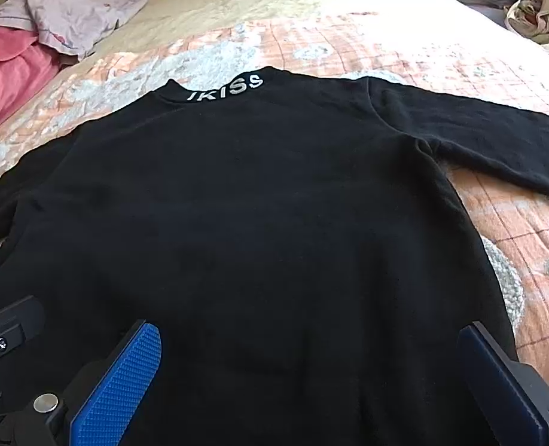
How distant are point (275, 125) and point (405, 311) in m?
0.224

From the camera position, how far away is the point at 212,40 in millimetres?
622

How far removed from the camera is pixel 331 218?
25.4cm

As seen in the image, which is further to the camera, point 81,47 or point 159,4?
point 159,4

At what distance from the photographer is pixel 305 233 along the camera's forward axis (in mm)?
248

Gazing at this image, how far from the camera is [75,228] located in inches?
11.39

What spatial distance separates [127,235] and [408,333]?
213 millimetres

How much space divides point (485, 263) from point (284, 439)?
160 millimetres

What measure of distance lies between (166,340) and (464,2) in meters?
1.751

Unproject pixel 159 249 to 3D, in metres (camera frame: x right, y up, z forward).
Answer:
(-0.083, -0.019, 0.256)

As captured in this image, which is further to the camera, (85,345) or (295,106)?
(295,106)

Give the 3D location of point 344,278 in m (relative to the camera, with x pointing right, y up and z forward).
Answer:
(0.043, -0.034, 0.220)

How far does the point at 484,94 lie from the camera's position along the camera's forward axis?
364 millimetres

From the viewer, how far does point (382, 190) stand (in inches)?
10.36

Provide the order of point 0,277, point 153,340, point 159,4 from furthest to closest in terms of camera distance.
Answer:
point 159,4 → point 0,277 → point 153,340

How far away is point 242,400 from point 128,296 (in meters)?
0.104

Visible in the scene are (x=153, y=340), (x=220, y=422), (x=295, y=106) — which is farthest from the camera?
(x=295, y=106)

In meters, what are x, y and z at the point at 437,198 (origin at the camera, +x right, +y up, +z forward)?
(0.114, 0.017, 0.240)

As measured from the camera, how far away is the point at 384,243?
0.758 ft

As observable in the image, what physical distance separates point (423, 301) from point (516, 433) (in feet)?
0.468

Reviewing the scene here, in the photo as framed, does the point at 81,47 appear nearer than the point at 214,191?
No

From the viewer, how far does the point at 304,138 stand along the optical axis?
1.081ft

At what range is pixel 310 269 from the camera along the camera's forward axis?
8.98 inches
